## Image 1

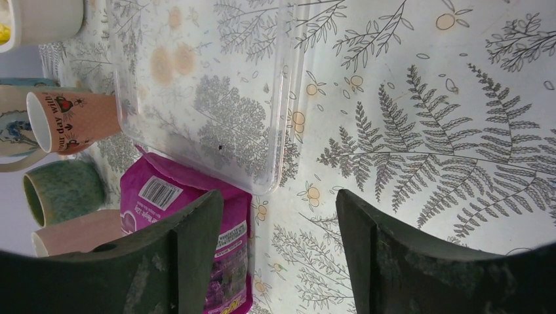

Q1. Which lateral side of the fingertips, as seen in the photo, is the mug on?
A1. left

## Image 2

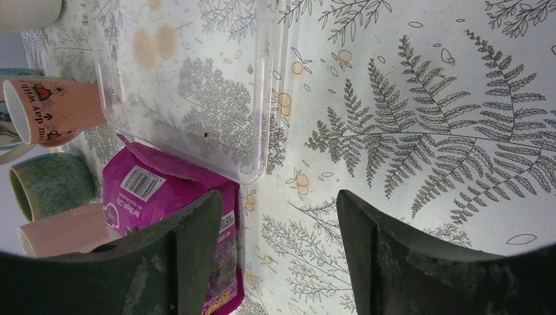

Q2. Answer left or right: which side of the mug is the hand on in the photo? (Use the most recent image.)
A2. right

